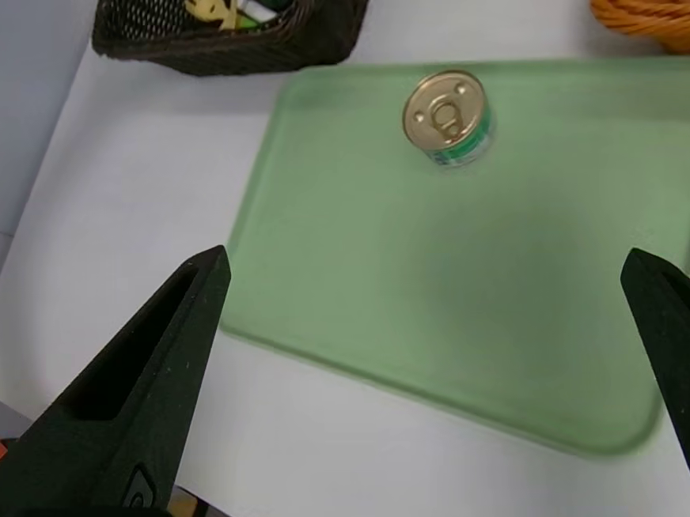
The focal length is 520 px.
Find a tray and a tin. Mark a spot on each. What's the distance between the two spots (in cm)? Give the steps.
Tray: pixel (426, 273), depth: about 39.9 cm
Tin: pixel (447, 111), depth: about 37.8 cm
Difference in the image plane: about 11.9 cm
Depth difference = 39.9 - 37.8 = 2.1 cm
Straight-line distance = sqrt(difference in the image plane^2 + depth difference^2) = sqrt(11.9^2 + 2.1^2) = 12.1 cm
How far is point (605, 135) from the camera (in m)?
0.365
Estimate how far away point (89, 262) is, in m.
0.601
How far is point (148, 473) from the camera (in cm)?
8.4
